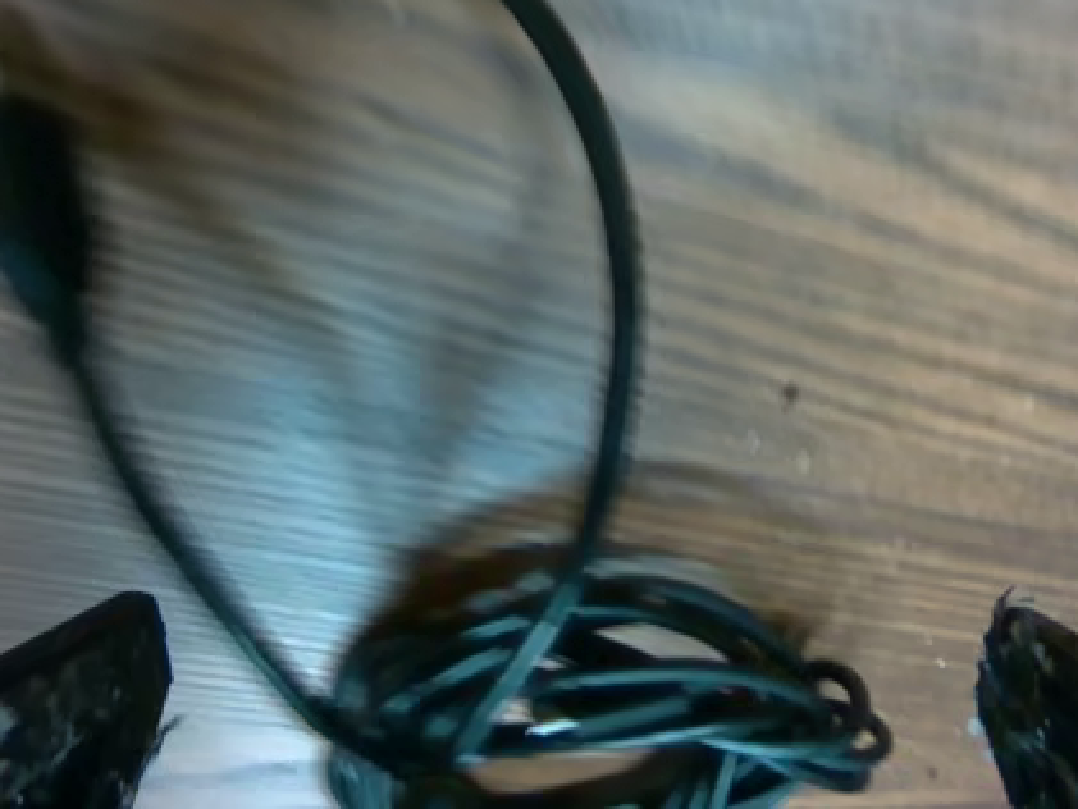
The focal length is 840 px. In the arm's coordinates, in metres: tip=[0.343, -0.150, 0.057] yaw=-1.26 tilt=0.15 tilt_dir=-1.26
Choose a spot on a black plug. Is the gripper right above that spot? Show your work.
Black plug: pixel (16, 134)
Going straight down, the gripper lands at: (530, 374)
Gap right in the image ≈ -0.077 m
Gap up in the image ≈ 0.046 m
Image right, in the arm's axes = (cos(yaw), sin(yaw)) = (cos(-1.26), sin(-1.26)) = (0.306, -0.952)
Image up, in the arm's axes = (-sin(yaw), cos(yaw)) = (0.952, 0.306)
Move = gap right × image right + gap up × image up = -0.077 × (0.306, -0.952) + 0.046 × (0.952, 0.306) = (0.020, 0.087) m
New position = tip + move = (0.343, -0.150) + (0.020, 0.087) = (0.363, -0.063) m
Distance to move = √(0.020² + 0.087²) = 0.089 m
Lined up (within 0.02 m)? 0.089 ≥ 0.02, so no
